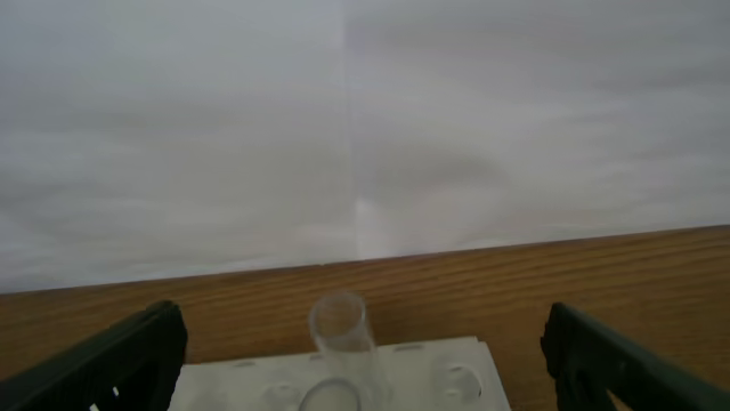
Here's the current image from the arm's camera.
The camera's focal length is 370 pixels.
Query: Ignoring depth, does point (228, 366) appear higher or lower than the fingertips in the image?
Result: lower
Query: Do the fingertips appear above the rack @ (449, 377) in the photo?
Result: yes
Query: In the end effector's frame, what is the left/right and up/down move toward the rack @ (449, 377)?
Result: right by 3.1 centimetres, down by 4.3 centimetres
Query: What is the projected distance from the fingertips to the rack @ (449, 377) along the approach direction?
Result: 1.7 centimetres
